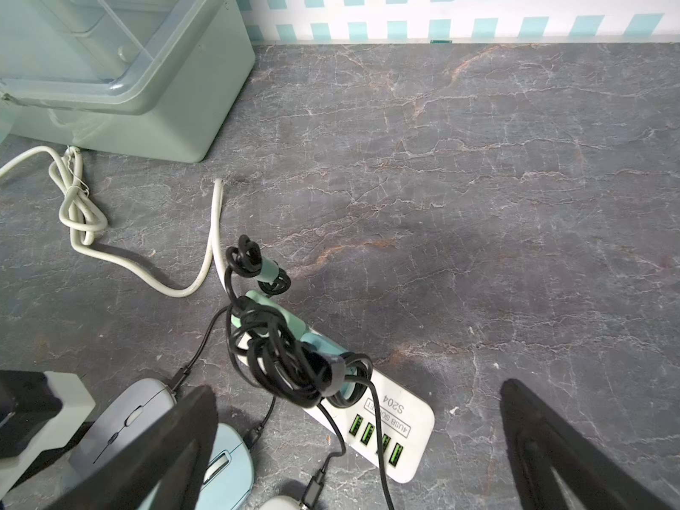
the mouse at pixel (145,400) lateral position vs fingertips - left 7.6 inches
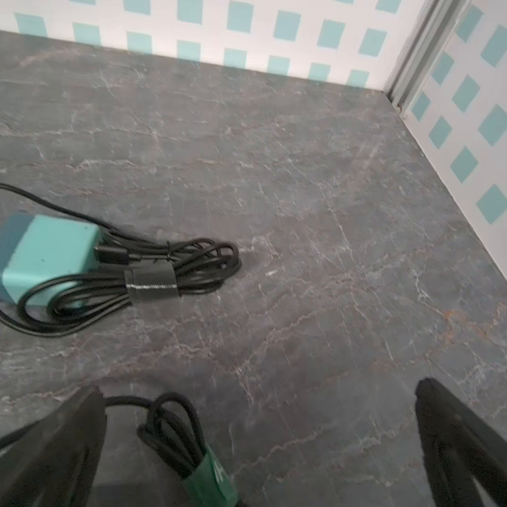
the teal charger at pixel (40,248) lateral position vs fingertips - left 4.4 inches
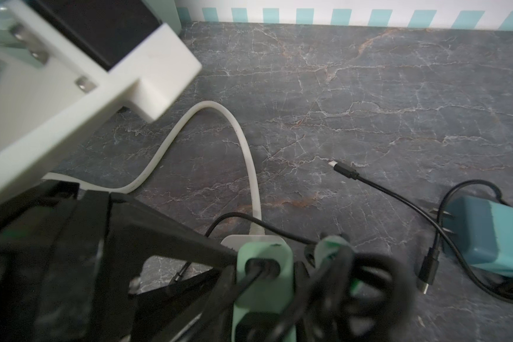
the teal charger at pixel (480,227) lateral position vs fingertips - right 5.8 inches
